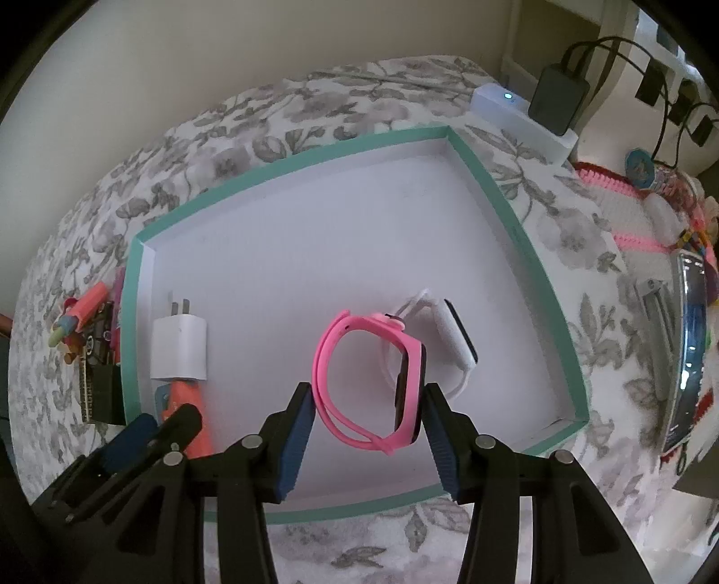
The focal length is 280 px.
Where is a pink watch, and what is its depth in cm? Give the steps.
Position in the image: (388, 327)
Opposite edges: (312, 377), (421, 387)
Apparent span = √((421 - 312)² + (387 - 377)²) = 109 px
Physical span ≈ 4.7 cm
Distance = focal length × physical span / apparent span = 280 × 4.7 / 109 = 12.1 cm
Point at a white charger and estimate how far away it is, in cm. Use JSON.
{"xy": [178, 345], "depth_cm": 14.7}
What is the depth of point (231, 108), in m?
0.272
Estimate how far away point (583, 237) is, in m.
0.172
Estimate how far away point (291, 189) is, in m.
0.203
